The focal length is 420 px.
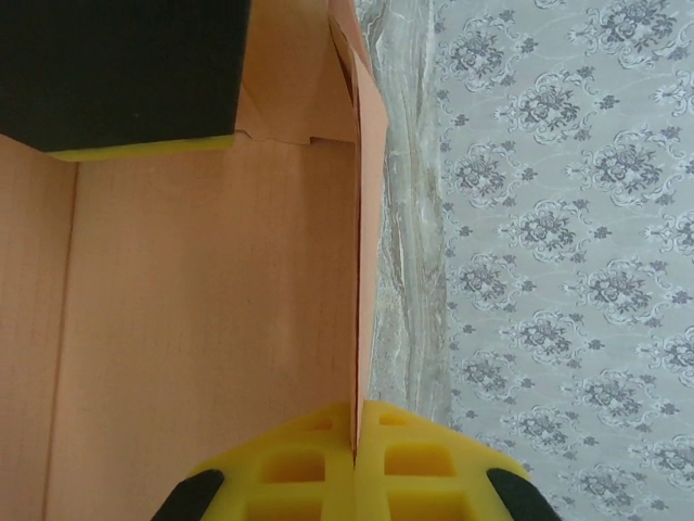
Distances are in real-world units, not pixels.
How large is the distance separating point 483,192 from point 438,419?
0.25 m

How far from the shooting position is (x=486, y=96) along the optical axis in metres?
0.41

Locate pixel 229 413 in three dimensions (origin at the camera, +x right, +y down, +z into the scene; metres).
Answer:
(-0.036, 0.047, 0.129)

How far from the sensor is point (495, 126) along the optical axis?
41.6 centimetres

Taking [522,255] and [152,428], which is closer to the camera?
[152,428]

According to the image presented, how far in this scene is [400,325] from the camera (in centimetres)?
36.2

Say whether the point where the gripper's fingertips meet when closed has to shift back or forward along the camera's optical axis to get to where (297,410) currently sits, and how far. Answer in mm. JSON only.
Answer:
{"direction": "forward", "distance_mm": 35}

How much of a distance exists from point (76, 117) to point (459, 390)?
52.1 cm

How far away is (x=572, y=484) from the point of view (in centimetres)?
48.3

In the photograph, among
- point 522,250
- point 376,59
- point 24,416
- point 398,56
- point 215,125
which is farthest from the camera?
point 522,250

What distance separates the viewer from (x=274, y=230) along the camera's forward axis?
133 mm

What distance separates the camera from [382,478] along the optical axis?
0.06 meters

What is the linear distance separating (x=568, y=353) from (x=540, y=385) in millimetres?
52

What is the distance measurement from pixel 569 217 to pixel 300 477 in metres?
0.41

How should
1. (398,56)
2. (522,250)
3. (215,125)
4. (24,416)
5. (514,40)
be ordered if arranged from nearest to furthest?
1. (215,125)
2. (24,416)
3. (398,56)
4. (514,40)
5. (522,250)

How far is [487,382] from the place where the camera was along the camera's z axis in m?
0.50

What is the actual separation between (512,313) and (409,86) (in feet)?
0.86

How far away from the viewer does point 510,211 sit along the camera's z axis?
0.43 m

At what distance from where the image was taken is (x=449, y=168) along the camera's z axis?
45.1 centimetres

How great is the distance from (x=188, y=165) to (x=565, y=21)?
37.8 centimetres

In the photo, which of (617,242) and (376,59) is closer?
(376,59)

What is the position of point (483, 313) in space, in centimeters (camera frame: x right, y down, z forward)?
(15.2, 5.9, 47.7)

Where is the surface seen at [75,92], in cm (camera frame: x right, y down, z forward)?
(-4.2, -2.6, 6.4)

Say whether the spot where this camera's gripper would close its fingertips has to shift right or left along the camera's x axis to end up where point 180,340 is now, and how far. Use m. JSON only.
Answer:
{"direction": "left", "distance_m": 0.053}

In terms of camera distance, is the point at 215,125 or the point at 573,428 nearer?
the point at 215,125

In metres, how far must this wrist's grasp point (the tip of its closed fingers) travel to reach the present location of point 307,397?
0.04

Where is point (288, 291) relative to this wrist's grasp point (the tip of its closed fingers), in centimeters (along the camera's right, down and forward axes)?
(-2.0, -2.6, 3.9)
